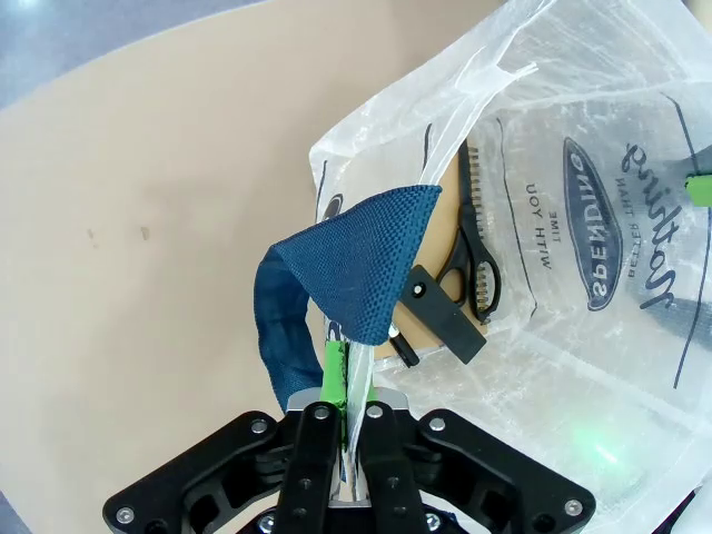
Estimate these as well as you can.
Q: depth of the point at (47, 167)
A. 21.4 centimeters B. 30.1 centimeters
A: B
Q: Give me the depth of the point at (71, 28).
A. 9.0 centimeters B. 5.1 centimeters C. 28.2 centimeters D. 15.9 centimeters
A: C
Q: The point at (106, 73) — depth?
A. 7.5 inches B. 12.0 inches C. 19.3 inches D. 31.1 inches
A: B
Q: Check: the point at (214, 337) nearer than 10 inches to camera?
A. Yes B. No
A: B
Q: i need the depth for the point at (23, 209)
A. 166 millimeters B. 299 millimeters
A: B
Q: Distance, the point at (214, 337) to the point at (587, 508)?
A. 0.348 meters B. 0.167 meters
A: A
